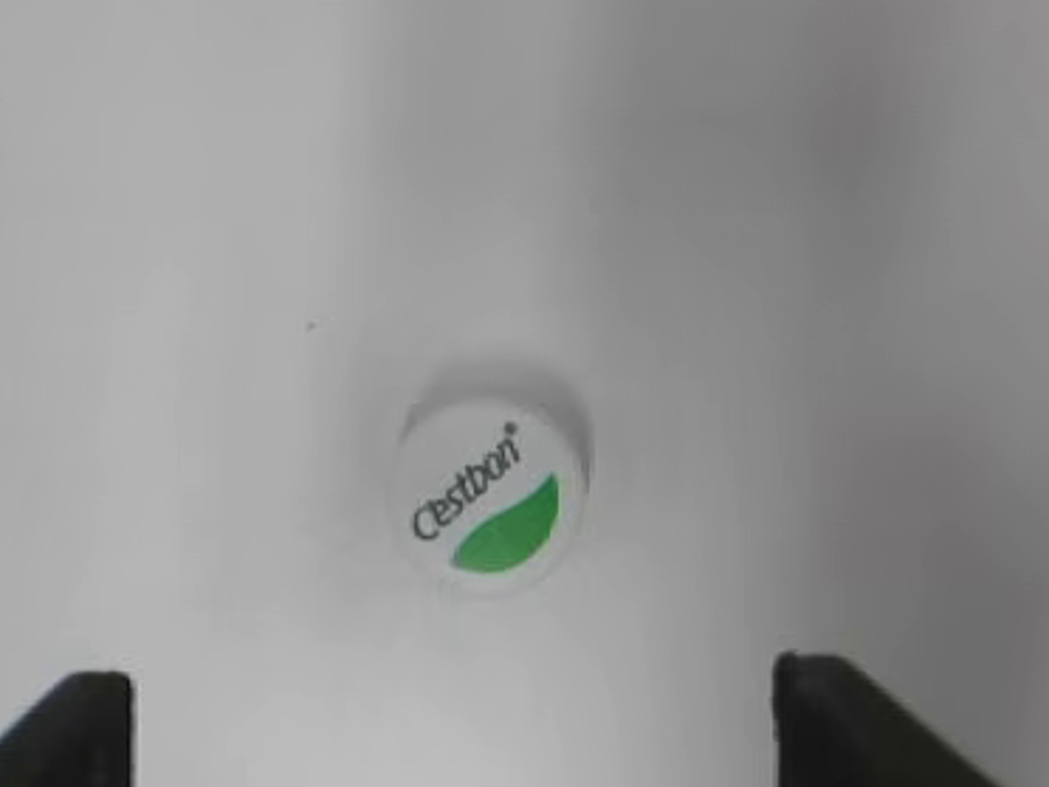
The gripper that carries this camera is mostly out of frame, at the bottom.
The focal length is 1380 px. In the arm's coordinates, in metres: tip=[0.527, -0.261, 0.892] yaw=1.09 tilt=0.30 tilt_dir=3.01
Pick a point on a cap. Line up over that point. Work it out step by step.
Cap: at (497, 495)
Where the gripper would land: (502, 574)
Offset right in the picture ≈ -0.001 m
Offset up in the picture ≈ 0.012 m
Picture right, in the arm's axes = (cos(yaw), sin(yaw)) = (cos(1.09), sin(1.09)) = (0.462, 0.887)
Picture up, in the arm's axes = (-sin(yaw), cos(yaw)) = (-0.887, 0.462)
Move = offset right · picture right + offset up · picture up = -0.001 · (0.462, 0.887) + 0.012 · (-0.887, 0.462) = (-0.011, 0.005) m
New position = tip + move = (0.527, -0.261) + (-0.011, 0.005) = (0.516, -0.256) m
Distance to move = √((-0.011)² + 0.005²) = 0.012 m
Lined up before the move (within 0.02 m)? 0.012 < 0.02, so yes
